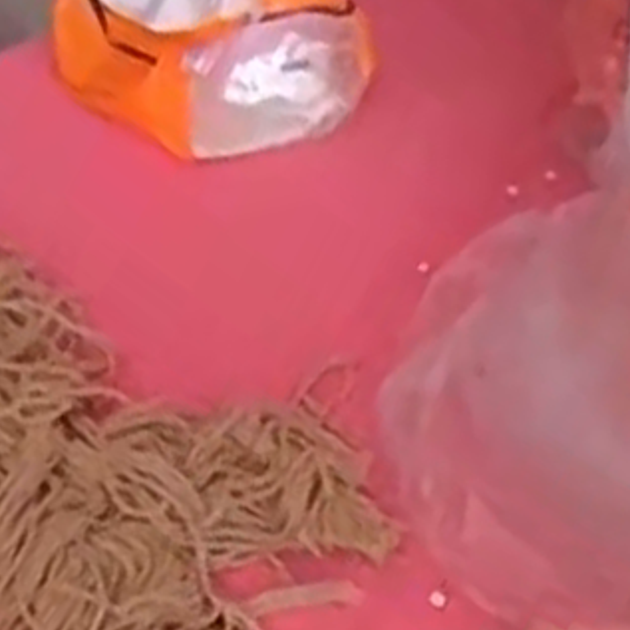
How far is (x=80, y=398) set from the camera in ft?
1.745

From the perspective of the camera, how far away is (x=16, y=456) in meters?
0.498

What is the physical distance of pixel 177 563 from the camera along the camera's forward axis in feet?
1.595

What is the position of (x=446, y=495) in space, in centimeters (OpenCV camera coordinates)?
(4.5, 6.2, 49.7)

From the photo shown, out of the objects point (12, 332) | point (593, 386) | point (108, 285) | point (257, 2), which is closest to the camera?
point (593, 386)

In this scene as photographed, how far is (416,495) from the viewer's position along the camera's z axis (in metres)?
0.501

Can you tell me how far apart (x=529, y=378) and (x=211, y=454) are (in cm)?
11.3

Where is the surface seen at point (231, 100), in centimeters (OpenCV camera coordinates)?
(-4.0, -10.3, 71.1)

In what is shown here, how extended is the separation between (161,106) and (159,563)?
0.940ft

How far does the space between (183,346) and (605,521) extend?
439mm

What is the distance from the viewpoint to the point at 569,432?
48.9cm

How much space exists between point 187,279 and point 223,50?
0.200 meters

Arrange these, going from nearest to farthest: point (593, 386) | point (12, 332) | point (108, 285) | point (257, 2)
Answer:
point (593, 386) → point (12, 332) → point (257, 2) → point (108, 285)

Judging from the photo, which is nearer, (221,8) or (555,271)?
(555,271)

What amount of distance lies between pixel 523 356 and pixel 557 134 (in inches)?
7.90

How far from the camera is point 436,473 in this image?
50.0 cm

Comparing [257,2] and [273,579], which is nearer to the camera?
[273,579]

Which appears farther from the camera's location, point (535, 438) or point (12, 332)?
point (12, 332)

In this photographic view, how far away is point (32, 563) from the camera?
45.9cm

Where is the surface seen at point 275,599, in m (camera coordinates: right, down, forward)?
(-0.013, 0.095, 0.487)

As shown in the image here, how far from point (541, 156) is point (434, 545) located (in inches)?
9.88

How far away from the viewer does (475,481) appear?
0.496 m

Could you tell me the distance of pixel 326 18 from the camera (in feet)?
2.347
